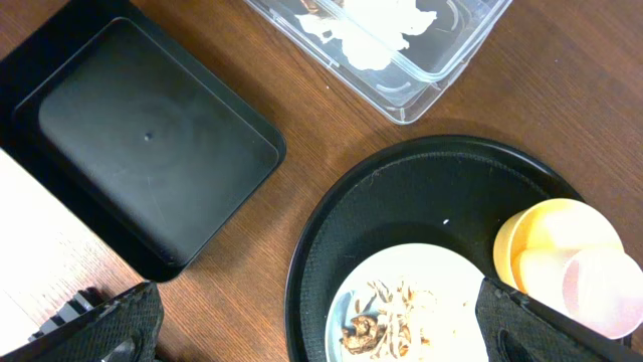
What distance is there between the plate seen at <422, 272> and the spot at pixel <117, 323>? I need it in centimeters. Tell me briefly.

Looks like 31.7 centimeters.

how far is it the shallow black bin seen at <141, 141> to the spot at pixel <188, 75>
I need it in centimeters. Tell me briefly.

About 8.8 centimeters, straight-line.

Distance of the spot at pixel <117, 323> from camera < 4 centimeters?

nope

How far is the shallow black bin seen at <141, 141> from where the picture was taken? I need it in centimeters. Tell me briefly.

I'd estimate 34.9 centimeters.

